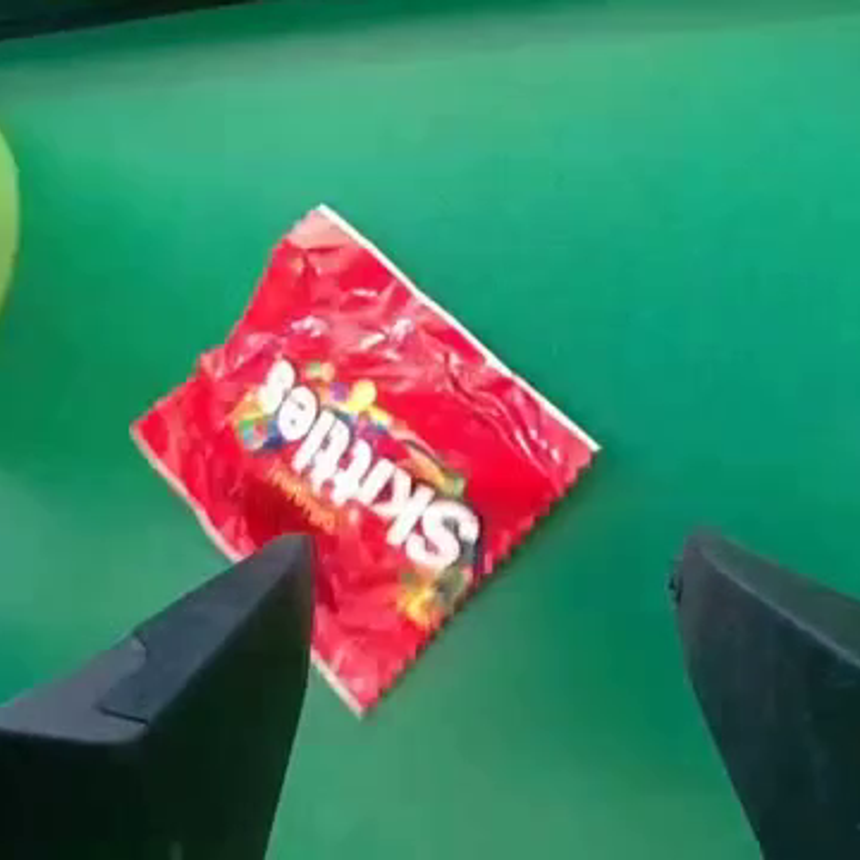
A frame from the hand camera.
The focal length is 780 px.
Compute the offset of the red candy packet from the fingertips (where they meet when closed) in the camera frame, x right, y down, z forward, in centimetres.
(-2.7, -1.9, 5.3)
